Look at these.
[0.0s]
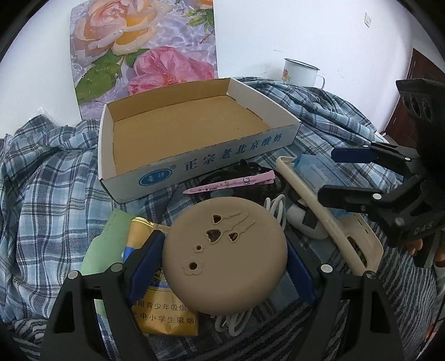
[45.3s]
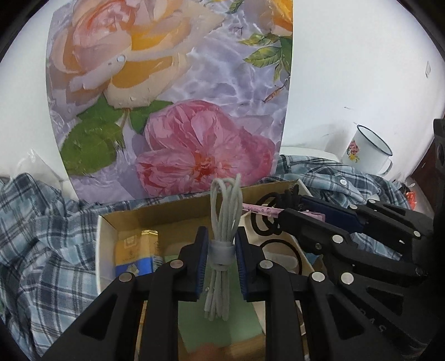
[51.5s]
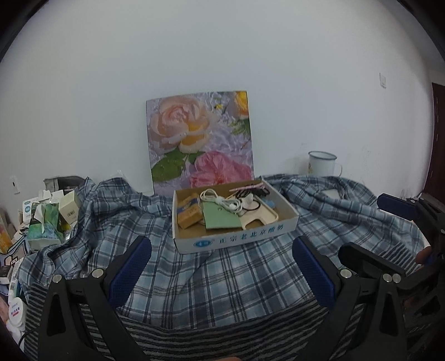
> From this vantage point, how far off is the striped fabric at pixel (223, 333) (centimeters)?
14.1 cm
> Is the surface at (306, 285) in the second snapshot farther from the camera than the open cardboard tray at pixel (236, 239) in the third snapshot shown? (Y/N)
N
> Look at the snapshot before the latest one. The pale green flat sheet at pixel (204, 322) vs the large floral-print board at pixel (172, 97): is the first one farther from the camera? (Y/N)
N
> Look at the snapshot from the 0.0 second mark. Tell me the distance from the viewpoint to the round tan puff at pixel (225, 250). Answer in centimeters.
9.3 cm
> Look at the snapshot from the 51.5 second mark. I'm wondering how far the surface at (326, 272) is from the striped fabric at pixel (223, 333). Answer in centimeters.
15.6 cm
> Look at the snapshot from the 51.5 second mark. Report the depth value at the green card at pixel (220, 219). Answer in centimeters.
33.0 cm
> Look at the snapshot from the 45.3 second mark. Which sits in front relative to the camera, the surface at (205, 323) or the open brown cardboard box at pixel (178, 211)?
The surface at (205, 323)
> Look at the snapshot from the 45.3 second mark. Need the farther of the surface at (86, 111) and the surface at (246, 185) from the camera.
The surface at (246, 185)
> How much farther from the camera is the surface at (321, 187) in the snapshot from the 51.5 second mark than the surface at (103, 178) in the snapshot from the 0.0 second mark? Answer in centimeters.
34.0 cm
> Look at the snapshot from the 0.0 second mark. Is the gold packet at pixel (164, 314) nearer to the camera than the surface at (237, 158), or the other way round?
The gold packet at pixel (164, 314)
